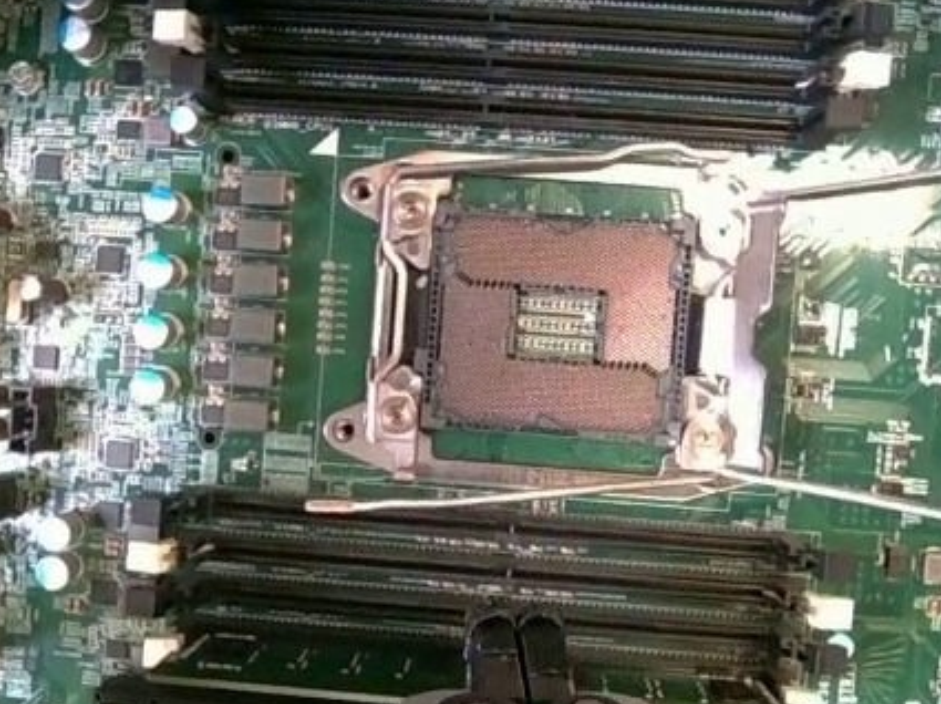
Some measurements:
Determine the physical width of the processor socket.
5.9cm
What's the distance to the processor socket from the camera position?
19.9cm
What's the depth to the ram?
18.5cm
